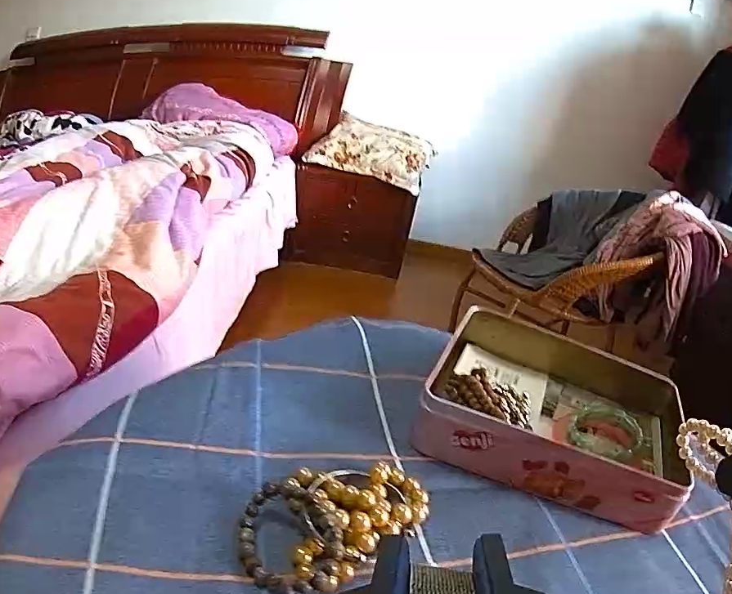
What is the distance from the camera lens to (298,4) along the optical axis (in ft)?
7.10

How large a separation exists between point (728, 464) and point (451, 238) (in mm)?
2520

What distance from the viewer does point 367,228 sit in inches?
87.23

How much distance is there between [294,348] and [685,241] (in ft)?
3.50

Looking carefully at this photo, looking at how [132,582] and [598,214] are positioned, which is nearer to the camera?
[132,582]

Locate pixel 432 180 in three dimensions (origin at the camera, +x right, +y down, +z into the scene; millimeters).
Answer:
(318, -604, 2513)

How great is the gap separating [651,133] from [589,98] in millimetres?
412

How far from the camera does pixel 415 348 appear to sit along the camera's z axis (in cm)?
45.2

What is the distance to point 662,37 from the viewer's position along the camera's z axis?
7.021 ft

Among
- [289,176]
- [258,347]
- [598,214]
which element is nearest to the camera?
[258,347]

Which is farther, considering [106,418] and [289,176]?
[289,176]

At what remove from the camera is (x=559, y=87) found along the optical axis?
2301mm

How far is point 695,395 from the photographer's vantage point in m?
1.44

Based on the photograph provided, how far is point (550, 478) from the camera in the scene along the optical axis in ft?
0.98

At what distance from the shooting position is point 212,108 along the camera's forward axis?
1915mm

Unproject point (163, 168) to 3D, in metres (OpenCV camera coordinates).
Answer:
(-0.416, -0.281, 0.961)

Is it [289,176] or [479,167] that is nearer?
[289,176]

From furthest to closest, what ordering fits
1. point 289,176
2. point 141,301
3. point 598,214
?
point 289,176 → point 598,214 → point 141,301

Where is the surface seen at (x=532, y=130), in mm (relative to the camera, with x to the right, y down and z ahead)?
(802, -891, 2396)

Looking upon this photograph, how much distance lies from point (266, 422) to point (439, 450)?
119 mm

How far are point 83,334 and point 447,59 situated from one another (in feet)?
7.31

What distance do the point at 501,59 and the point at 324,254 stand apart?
4.274 feet

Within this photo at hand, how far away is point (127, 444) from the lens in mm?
274
